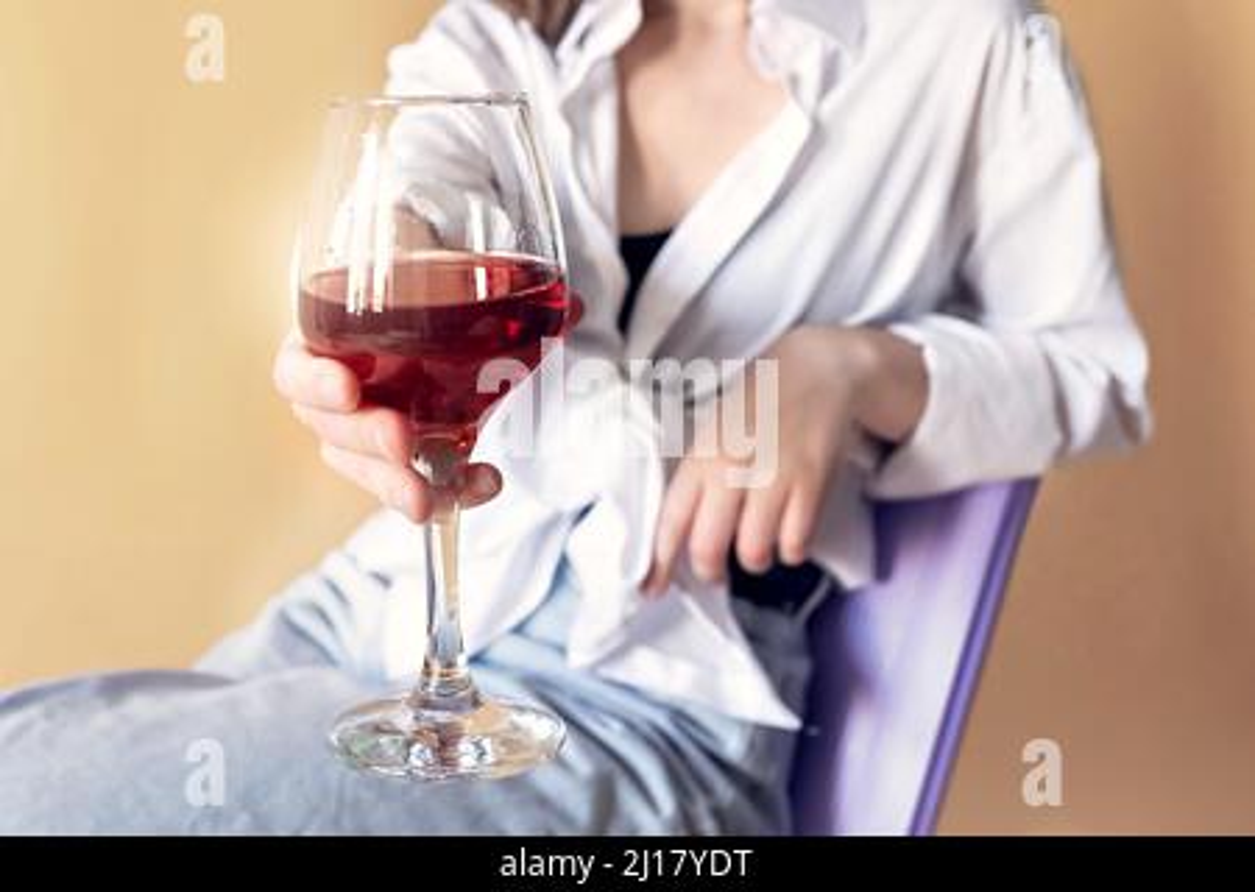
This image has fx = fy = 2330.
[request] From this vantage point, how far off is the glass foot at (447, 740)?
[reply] 0.765 m
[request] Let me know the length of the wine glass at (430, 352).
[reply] 0.212 m
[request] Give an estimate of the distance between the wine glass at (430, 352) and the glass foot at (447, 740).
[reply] 0.131 m
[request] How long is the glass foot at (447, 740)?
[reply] 0.076 m
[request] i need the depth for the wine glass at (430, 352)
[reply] 0.728 m
